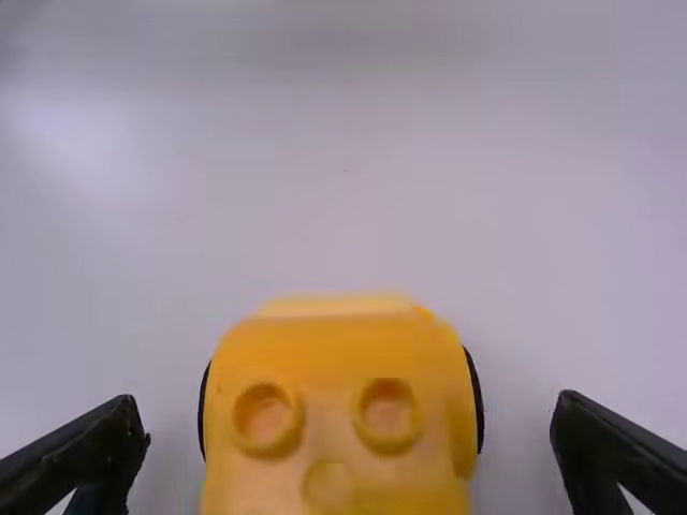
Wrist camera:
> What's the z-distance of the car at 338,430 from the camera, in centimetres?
8 centimetres
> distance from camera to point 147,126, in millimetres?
202 millimetres
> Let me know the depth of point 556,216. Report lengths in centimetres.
16 centimetres
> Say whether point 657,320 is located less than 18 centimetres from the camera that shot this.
Yes
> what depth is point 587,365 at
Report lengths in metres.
0.12 metres
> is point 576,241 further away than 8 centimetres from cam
Yes
